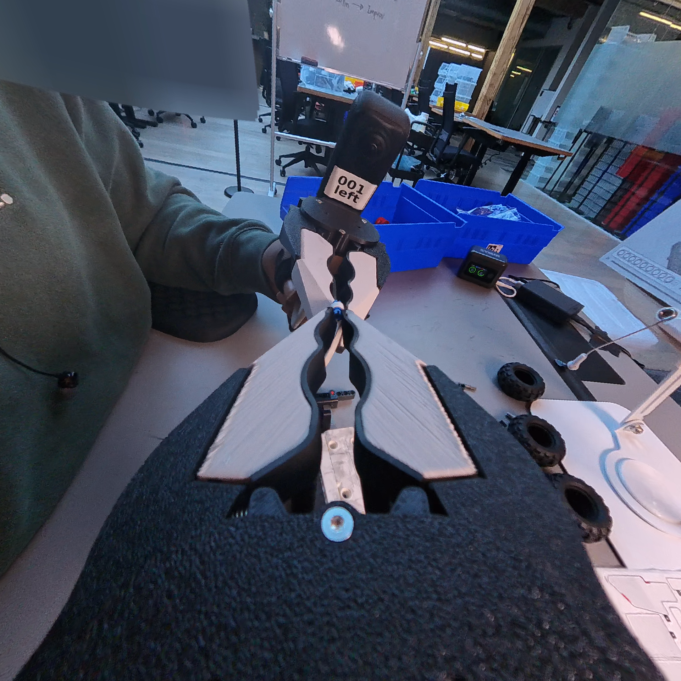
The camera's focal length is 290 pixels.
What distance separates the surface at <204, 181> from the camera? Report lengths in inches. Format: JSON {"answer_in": 98.9}
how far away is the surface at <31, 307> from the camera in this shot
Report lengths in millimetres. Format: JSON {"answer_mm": 208}
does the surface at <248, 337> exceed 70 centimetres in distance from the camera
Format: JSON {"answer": false}
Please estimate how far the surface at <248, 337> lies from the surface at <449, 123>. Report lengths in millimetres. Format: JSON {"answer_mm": 3669}
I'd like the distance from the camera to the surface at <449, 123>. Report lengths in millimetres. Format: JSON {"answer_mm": 2974}
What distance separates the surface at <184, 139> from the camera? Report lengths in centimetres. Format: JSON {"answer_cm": 327.2}
